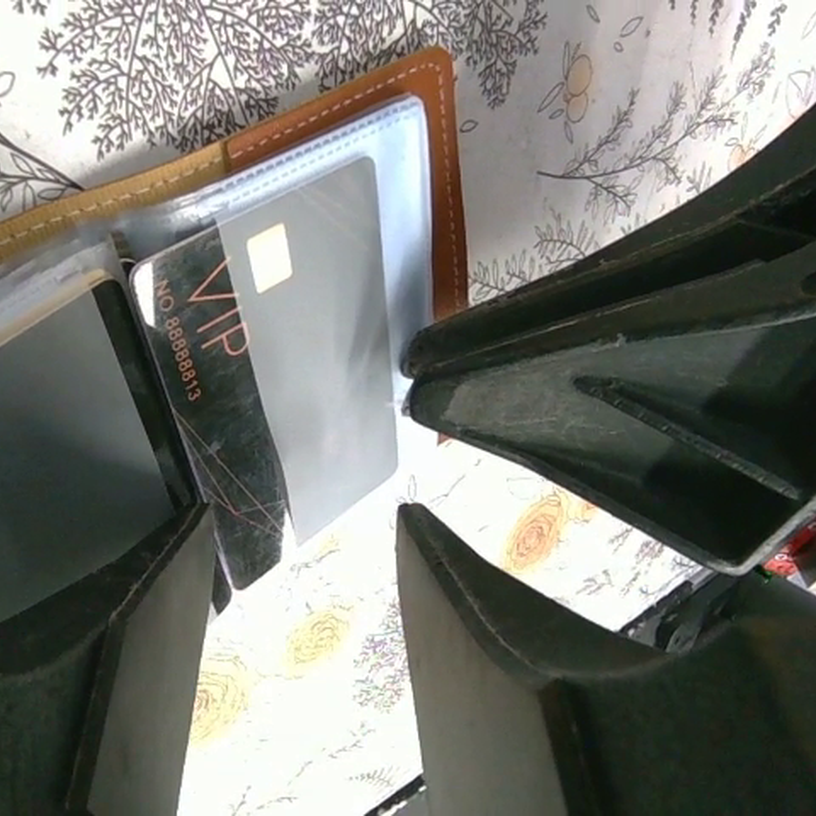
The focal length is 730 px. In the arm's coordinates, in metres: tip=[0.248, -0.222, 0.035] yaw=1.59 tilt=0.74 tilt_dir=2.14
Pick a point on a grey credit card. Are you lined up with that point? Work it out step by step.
Grey credit card: at (300, 245)
Spot straight below the gripper: (268, 479)
Gap right in the image: about 0.009 m
Gap up in the image: about 0.050 m
Image right, in the arm's axes = (cos(yaw), sin(yaw)) = (cos(1.59), sin(1.59)) = (-0.019, 1.000)
Image up, in the arm's axes = (-sin(yaw), cos(yaw)) = (-1.000, -0.019)
Move = gap right * image right + gap up * image up = 0.009 * (-0.019, 1.000) + 0.050 * (-1.000, -0.019) = (-0.050, 0.008) m
New position = tip + move = (0.248, -0.222) + (-0.050, 0.008) = (0.198, -0.214) m
Length of the move = sqrt((-0.050)^2 + 0.008^2) = 0.051 m
Lined up (within 0.02 m)? 0.051 >= 0.02, so no
